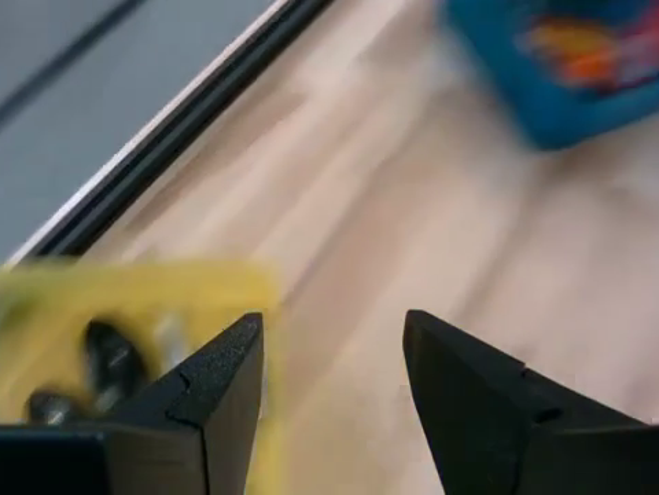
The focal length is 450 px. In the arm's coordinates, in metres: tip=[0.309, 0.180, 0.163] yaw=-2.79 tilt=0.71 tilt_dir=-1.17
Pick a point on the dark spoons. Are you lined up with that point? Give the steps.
Dark spoons: pixel (107, 359)
Going straight down, the gripper lands at: (323, 383)
Error right in the image ≈ -0.129 m
Error up in the image ≈ 0.013 m
Image right, in the arm's axes = (cos(yaw), sin(yaw)) = (cos(-2.79), sin(-2.79)) = (-0.939, -0.344)
Image up, in the arm's axes = (-sin(yaw), cos(yaw)) = (0.344, -0.939)
Move = error right * image right + error up * image up = -0.129 * (-0.939, -0.344) + 0.013 * (0.344, -0.939) = (0.126, 0.032) m
Goal = tip + move = (0.309, 0.180) + (0.126, 0.032) = (0.435, 0.212) m
Distance to move = sqrt(0.126^2 + 0.032^2) = 0.130 m
Lined up (within 0.02 m)? 0.130 >= 0.02, so no
